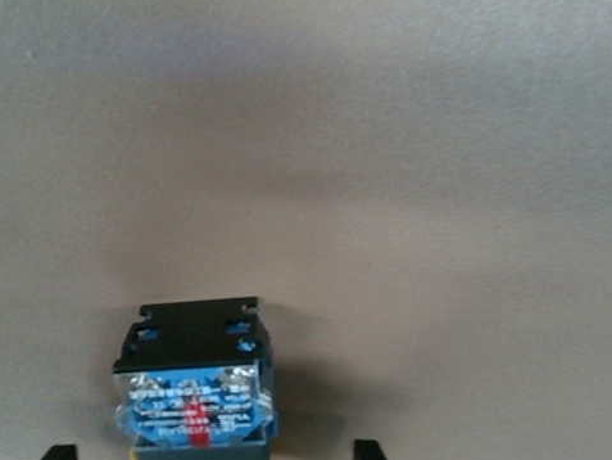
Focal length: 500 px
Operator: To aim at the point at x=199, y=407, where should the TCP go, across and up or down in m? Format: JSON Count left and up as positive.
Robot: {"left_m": 0.001, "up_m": 0.034}
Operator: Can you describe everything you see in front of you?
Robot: I see a mostly bare, plain grey-beige surface. Near the bottom left is a boxy object with a black top and a blue label, casting a soft shadow to its right. The dark tips of my gripper show at the bottom edge.
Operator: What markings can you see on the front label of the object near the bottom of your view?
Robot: White printed characters and a red mark
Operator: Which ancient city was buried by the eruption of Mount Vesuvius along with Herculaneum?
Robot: Pompeii was buried by the eruption in 79 AD.
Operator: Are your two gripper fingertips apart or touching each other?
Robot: Apart
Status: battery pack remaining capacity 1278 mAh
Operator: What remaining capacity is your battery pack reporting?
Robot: 1278 mAh
